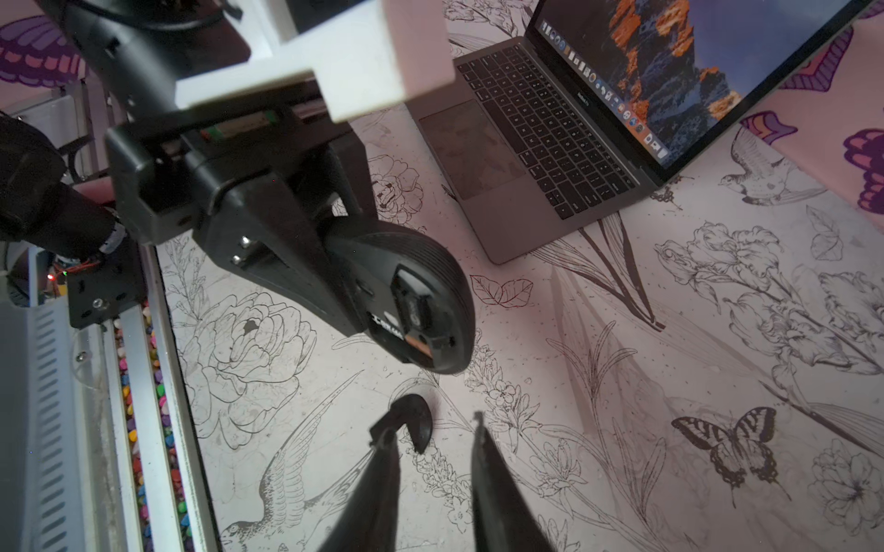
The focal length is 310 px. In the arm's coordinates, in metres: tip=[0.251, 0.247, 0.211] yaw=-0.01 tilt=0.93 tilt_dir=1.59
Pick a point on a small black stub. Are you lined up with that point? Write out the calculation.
Small black stub: at (419, 424)
Going straight down, the gripper lands at: (443, 440)
Error right in the image ≈ -0.021 m
Error up in the image ≈ 0.012 m
Image right, in the arm's axes = (cos(yaw), sin(yaw)) = (cos(-0.01), sin(-0.01)) = (1.000, -0.010)
Image up, in the arm's axes = (-sin(yaw), cos(yaw)) = (0.010, 1.000)
Move = error right × image right + error up × image up = -0.021 × (1.000, -0.010) + 0.012 × (0.010, 1.000) = (-0.021, 0.012) m
New position = tip + move = (0.251, 0.247) + (-0.021, 0.012) = (0.230, 0.259) m
Length of the move = √((-0.021)² + 0.012²) = 0.024 m
Lined up (within 0.02 m)? 0.024 ≥ 0.02, so no
